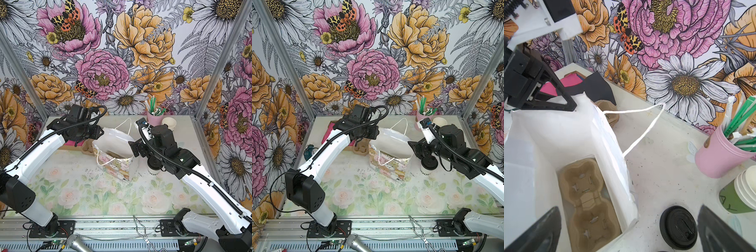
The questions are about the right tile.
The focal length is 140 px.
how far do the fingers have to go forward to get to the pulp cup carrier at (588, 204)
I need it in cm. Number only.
18.0

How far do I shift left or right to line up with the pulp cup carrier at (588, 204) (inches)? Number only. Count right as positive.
-3.9

